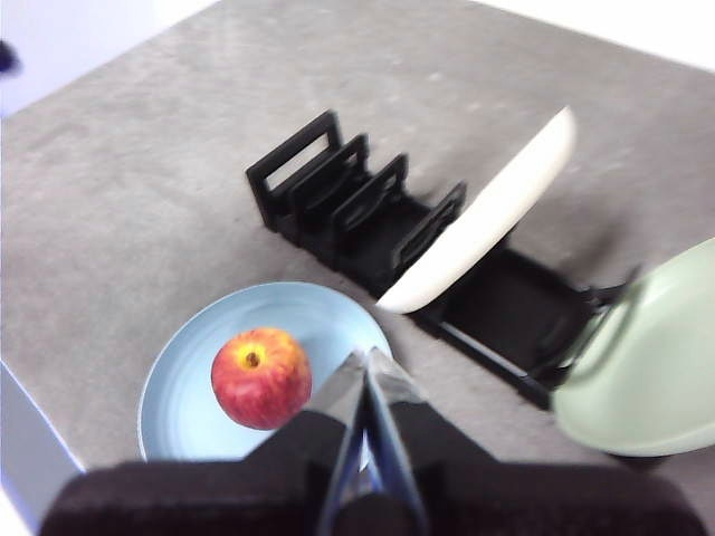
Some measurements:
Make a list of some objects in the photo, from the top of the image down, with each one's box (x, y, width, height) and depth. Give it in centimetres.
white plate: [378, 107, 197, 207]; 28.9 cm
black dish rack: [247, 111, 389, 298]; 44.0 cm
light green plate: [553, 239, 162, 218]; 34.3 cm
light blue plate: [139, 283, 252, 177]; 40.2 cm
red apple: [211, 327, 101, 103]; 34.9 cm

